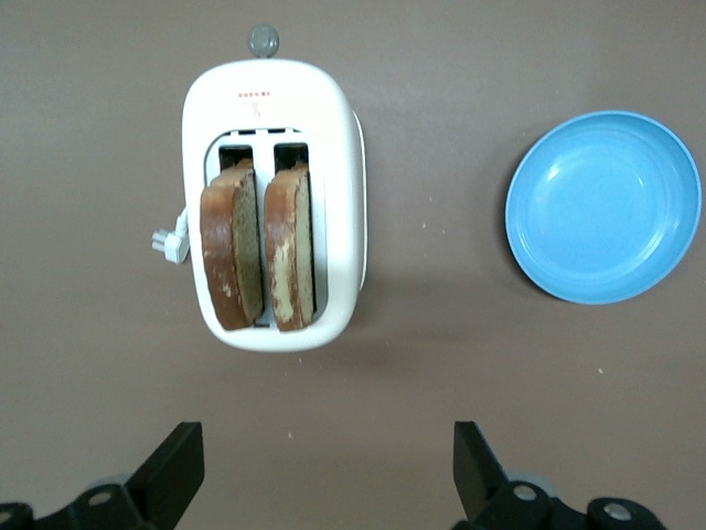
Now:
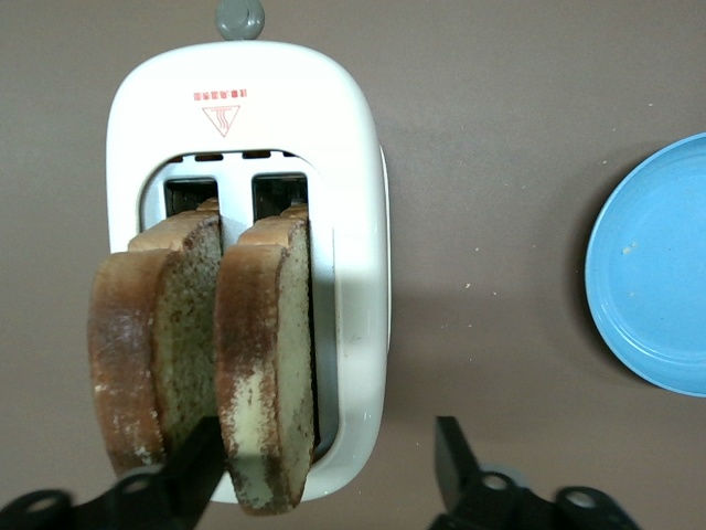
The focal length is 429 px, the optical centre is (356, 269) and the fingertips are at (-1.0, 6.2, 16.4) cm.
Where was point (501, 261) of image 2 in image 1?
[448, 207]
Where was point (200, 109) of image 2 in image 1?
[242, 103]
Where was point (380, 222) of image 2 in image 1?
[355, 177]
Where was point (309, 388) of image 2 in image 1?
[310, 273]
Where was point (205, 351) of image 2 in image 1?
[250, 247]
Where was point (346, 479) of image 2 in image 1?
[329, 338]
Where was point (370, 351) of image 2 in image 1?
[348, 258]
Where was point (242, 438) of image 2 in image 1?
[278, 278]
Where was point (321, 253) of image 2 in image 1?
[316, 195]
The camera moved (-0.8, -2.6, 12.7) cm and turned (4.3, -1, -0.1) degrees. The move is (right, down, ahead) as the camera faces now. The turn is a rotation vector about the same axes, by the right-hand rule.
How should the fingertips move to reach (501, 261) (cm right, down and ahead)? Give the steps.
In image 1: (448, 207)
Lens distortion: small
Corrected for the turn = (448, 207) rotated by (-4.3, 1, 0.1) degrees = (455, 240)
Shift in x = 455 − 501 = -46 px
Pixels from centre = 455 − 356 = 99 px
Depth = (focal length × move right − pixels from centre × move ahead) ÷ shift = (429 × (-0.8) − 99 × 12.7) ÷ (-46) = (-343.2 − 1257.3) ÷ (-46) = -1600.5 ÷ (-46) = 34.8 cm
Right of the camera = (x − centre x) × depth ÷ focal length = (501 − 356) × 34.8 ÷ 429 = 11.8 cm
Down from the camera = (y − centre y) × depth ÷ focal length = (261 − 269) × 34.8 ÷ 429 = -0.6 cm
Offset = (right, down, depth) − fingertips = (11.8, -0.6, 34.8) − (-1.0, 6.2, 16.4) = (12.8, -6.8, 18.4) cm
Between the fingers? no
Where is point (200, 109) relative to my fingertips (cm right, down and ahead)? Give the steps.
In image 1: (242, 103)
Lens distortion: small
Corrected for the turn = (242, 103) rotated by (-4.3, 1, 0.1) degrees = (253, 139)
Shift in x = 253 − 200 = 53 px
Pixels from centre = 253 − 356 = -103 px
Depth = (focal length × move right − pixels from centre × move ahead) ÷ shift = (429 × (-0.8) − (-103) × 12.7) ÷ 53 = (-343.2 − (-1308.1)) ÷ 53 = 964.9 ÷ 53 = 18.2 cm
Right of the camera = (x − centre x) × depth ÷ focal length = (200 − 356) × 18.2 ÷ 429 = -6.6 cm
Down from the camera = (y − centre y) × depth ÷ focal length = (109 − 269) × 18.2 ÷ 429 = -6.8 cm
Offset = (right, down, depth) − fingertips = (-6.6, -6.8, 18.2) − (-1.0, 6.2, 16.4) = (-5.6, -13.0, 1.8) cm
Between the fingers? no
